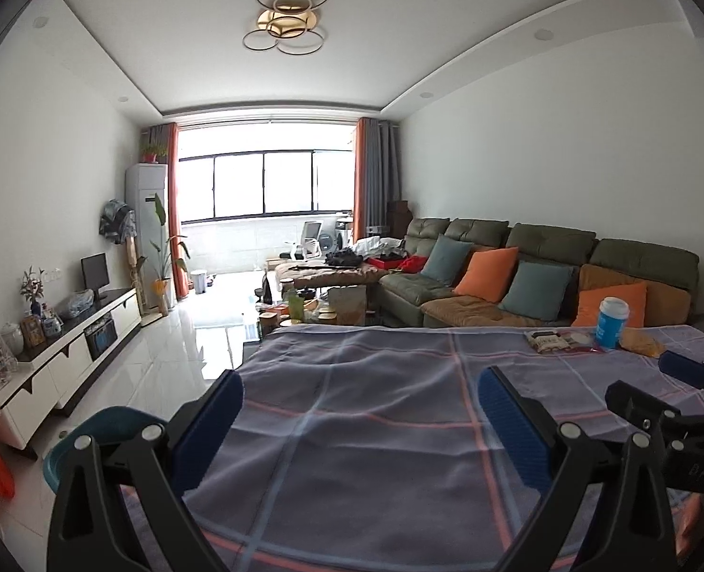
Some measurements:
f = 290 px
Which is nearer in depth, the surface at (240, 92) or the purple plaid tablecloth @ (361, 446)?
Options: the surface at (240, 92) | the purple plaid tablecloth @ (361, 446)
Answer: the purple plaid tablecloth @ (361, 446)
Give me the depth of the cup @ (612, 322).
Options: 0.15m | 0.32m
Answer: 0.32m
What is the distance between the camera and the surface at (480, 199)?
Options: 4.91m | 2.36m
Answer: 2.36m
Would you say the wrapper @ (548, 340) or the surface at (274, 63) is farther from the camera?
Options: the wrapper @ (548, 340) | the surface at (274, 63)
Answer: the surface at (274, 63)
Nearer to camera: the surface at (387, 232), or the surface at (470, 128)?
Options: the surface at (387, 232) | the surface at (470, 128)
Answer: the surface at (470, 128)
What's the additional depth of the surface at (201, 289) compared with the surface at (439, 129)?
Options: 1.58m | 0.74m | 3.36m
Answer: 0.74m
